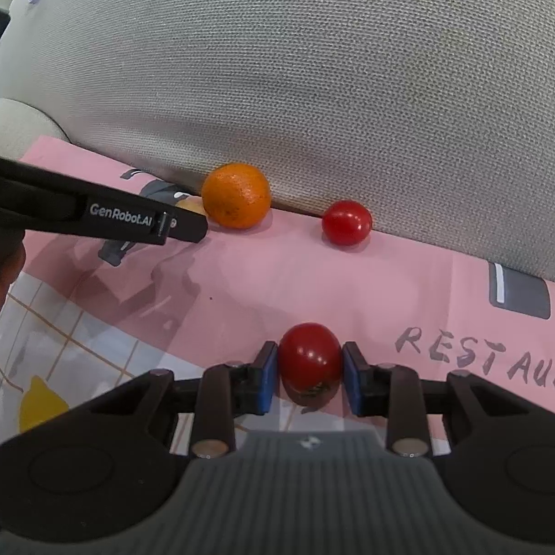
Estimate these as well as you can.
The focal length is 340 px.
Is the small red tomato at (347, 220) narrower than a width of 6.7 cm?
Yep
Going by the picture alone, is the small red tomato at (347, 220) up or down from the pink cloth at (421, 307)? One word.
Up
